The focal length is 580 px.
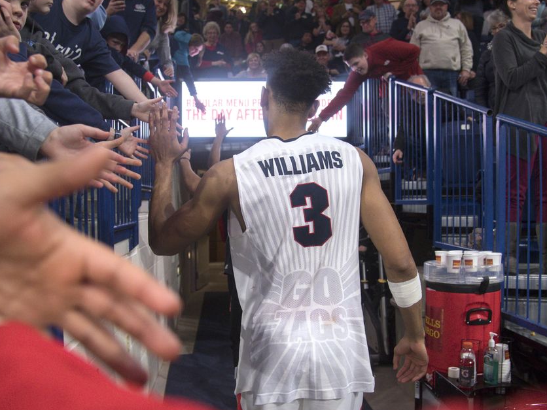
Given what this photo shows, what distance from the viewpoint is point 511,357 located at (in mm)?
3960

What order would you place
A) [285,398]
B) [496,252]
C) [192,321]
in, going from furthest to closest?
[192,321] > [496,252] > [285,398]

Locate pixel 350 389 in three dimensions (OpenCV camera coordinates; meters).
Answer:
(0.29, 0.69, 2.17)

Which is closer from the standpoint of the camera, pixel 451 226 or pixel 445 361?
pixel 445 361

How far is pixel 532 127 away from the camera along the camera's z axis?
416cm

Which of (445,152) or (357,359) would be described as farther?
(445,152)

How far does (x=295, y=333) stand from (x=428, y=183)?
390cm

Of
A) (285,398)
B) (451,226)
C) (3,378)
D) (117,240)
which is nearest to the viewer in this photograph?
(3,378)

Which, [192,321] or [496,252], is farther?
[192,321]

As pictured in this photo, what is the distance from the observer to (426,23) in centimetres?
770

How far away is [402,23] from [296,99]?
8.22 meters

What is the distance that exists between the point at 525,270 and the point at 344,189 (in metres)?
2.81

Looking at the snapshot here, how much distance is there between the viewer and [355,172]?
2319mm

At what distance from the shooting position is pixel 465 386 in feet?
11.0

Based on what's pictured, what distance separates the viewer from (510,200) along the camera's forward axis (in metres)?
4.47

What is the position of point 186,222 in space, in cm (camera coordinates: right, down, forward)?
(-34, 7, 227)

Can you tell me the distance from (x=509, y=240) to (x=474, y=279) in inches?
30.4

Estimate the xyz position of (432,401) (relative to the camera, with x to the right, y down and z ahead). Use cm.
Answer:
(99, 122, 361)

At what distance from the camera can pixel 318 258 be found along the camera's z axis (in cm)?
222

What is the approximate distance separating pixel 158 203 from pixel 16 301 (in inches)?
77.2

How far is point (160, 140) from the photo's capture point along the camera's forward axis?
6.69 feet

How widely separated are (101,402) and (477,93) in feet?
21.3

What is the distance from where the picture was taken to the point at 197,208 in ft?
7.43
